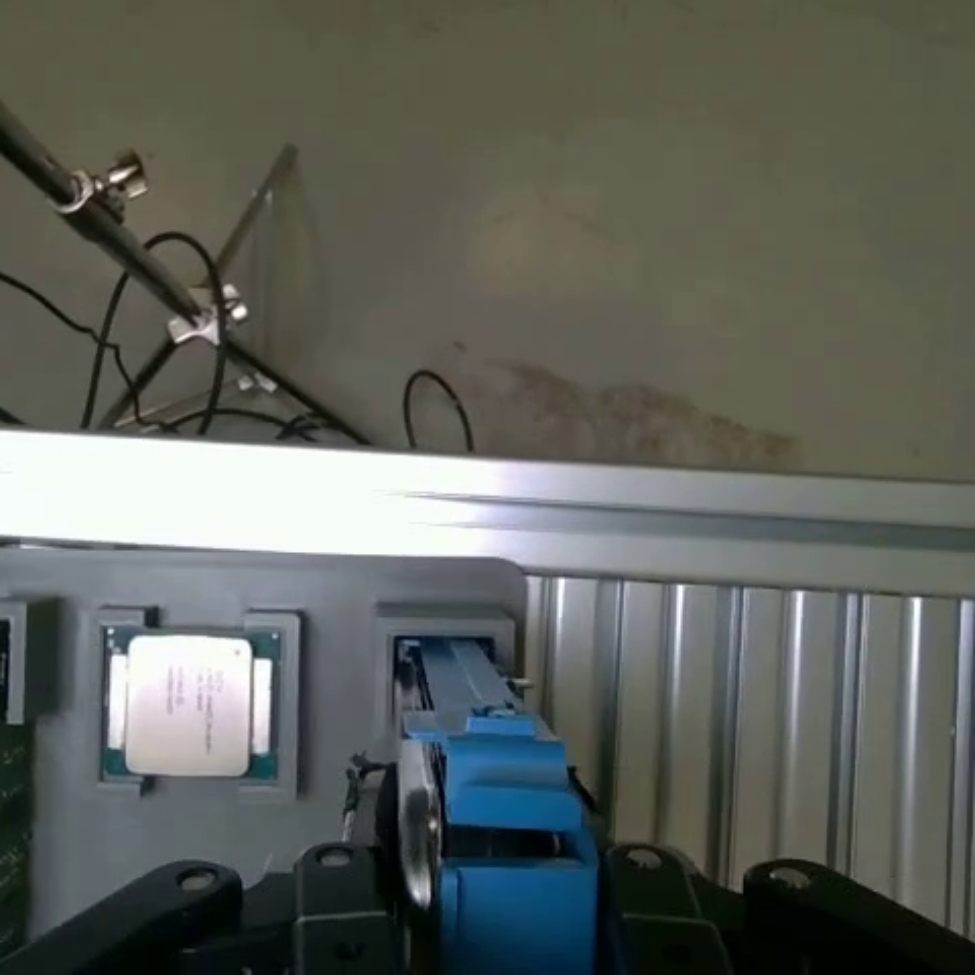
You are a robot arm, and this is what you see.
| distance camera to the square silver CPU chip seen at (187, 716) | 237 millimetres |
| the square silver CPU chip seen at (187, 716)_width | 38 millimetres |
